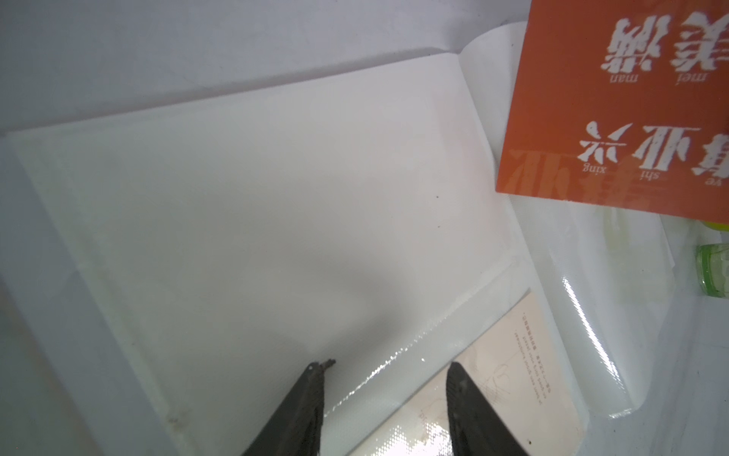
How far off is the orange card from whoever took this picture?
4.8 in

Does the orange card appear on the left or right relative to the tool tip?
Right

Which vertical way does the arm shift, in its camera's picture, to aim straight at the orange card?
Up

